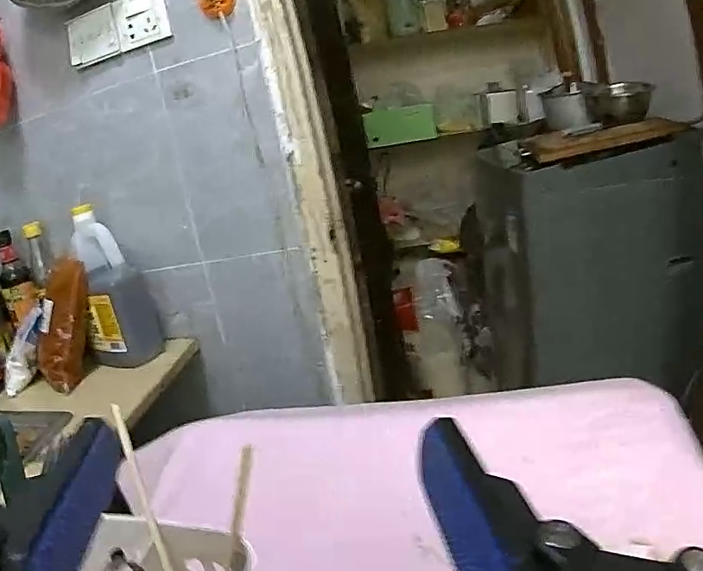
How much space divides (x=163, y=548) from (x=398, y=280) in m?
1.530

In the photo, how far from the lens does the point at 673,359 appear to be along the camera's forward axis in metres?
1.165

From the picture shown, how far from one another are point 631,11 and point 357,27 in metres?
1.002

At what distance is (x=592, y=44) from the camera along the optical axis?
158.5 cm

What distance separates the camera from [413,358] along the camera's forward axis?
1.770 metres

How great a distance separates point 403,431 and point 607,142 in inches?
34.92

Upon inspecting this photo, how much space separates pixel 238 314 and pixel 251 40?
41.4cm

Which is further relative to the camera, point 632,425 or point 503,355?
point 503,355

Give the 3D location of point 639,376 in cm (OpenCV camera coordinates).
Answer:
(73.3, 21.9, 118.1)

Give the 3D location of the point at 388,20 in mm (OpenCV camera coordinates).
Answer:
(168, -986, 1815)

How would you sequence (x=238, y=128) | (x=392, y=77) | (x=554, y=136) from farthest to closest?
1. (x=392, y=77)
2. (x=554, y=136)
3. (x=238, y=128)

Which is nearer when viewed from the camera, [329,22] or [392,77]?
[329,22]

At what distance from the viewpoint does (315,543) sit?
38.3 centimetres

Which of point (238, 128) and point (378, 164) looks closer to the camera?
point (238, 128)

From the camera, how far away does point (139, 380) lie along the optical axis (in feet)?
2.305

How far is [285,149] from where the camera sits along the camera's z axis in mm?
726

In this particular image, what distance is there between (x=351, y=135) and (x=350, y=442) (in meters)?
1.249

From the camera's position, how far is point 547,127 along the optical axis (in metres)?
1.468

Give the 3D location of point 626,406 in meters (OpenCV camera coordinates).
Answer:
(0.269, 0.113, 0.454)

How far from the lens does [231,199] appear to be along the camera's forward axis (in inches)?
29.66

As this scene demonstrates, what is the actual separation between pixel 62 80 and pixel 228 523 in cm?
70.3

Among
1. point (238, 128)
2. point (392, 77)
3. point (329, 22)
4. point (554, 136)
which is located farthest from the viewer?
point (392, 77)

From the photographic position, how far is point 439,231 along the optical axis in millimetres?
2009
